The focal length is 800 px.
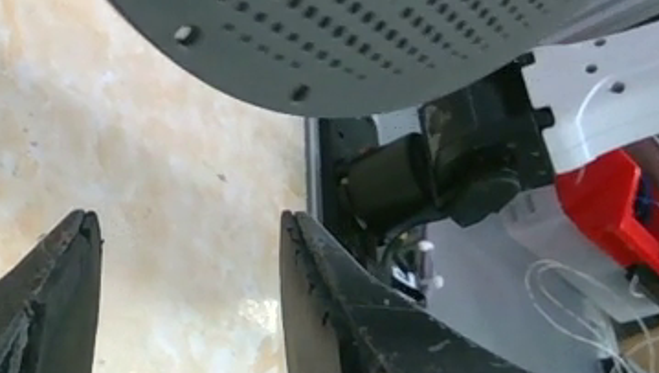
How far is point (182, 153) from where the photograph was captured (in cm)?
45.3

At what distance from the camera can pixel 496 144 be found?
0.496 m

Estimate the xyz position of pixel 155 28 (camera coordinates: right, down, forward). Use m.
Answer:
(-0.024, -0.021, 0.104)

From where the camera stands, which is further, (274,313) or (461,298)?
(461,298)

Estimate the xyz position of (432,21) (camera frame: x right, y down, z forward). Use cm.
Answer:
(1.8, -3.0, 14.6)

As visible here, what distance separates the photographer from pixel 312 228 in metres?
0.138

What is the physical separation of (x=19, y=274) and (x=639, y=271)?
87.1cm

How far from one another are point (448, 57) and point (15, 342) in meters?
0.103

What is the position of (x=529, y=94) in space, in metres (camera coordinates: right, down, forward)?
(0.118, -0.056, 0.505)

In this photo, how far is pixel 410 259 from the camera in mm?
643

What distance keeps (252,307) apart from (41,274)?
0.357 m

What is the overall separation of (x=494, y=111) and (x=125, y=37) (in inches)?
8.97

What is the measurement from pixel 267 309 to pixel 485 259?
0.359m

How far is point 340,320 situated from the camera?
9.5 centimetres

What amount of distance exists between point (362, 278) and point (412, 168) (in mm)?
441

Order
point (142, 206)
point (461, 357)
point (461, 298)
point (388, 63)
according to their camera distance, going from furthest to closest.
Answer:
point (461, 298) > point (142, 206) > point (388, 63) > point (461, 357)

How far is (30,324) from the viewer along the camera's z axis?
0.289 feet

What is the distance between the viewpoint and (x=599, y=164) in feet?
2.725

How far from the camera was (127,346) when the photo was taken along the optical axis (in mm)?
363

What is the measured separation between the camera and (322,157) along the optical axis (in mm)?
585

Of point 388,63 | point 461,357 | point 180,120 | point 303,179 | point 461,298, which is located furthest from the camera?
point 461,298

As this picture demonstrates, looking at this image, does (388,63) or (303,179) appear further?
(303,179)

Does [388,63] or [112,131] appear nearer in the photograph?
[388,63]
